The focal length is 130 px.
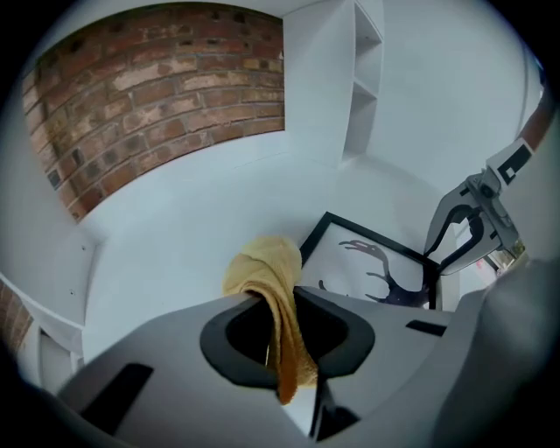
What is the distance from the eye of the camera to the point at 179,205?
24.9cm

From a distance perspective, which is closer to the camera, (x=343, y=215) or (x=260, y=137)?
(x=343, y=215)

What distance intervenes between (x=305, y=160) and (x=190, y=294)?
17.28 inches

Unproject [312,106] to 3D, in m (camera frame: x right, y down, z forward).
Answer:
(0.091, -0.340, 0.304)

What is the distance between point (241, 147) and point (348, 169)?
0.329m

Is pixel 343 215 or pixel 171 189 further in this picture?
pixel 171 189

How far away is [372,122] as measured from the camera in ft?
1.273

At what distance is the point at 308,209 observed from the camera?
0.726 ft

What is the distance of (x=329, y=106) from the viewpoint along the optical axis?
0.274m

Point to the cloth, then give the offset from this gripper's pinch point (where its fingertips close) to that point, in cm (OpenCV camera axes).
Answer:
(266,270), offset (-2.0, -1.6, -1.1)

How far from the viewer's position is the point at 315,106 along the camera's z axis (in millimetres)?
299

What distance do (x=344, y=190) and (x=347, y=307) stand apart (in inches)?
10.11

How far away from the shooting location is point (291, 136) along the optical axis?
41.9 centimetres

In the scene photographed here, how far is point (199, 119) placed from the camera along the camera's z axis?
291 millimetres

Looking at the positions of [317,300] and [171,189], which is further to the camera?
[171,189]

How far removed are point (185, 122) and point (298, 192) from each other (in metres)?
0.378

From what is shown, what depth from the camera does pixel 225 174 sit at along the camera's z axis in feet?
1.114

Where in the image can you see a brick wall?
(167, 96)

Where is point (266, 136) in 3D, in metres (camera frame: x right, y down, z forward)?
(-0.050, -0.289, 0.391)
